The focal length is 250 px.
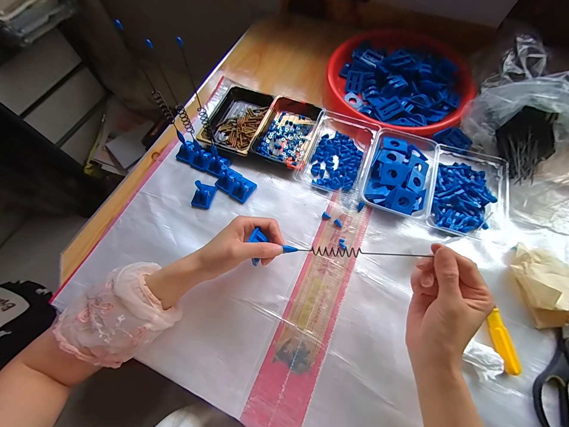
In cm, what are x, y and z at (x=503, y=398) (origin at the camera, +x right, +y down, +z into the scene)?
(28.2, 23.8, 31.7)

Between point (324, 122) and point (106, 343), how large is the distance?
1.659ft

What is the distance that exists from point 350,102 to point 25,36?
94.6cm

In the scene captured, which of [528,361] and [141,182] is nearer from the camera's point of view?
[528,361]

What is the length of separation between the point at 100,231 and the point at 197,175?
7.45 inches

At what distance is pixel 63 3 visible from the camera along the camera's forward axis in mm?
748

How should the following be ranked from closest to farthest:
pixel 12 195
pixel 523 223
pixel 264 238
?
pixel 264 238
pixel 523 223
pixel 12 195

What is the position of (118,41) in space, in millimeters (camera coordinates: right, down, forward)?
(-636, -656, 942)

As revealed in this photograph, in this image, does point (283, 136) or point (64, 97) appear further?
point (64, 97)

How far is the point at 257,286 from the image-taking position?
384 millimetres

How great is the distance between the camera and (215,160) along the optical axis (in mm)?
461

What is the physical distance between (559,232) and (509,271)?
0.447 feet

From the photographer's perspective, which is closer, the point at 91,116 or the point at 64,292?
the point at 64,292

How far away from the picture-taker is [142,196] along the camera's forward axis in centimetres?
44.9

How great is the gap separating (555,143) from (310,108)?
452mm

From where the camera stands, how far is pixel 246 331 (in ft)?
1.178

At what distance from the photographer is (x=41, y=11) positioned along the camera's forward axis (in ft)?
2.399

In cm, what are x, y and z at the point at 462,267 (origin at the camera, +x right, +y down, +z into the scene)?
(19.3, 5.9, 26.7)

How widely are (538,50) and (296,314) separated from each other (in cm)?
61.4

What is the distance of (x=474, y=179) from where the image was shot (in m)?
0.448

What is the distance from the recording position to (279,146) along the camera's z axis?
1.606 ft

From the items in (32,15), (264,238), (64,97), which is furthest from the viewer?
(64,97)

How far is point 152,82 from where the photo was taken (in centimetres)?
108.6
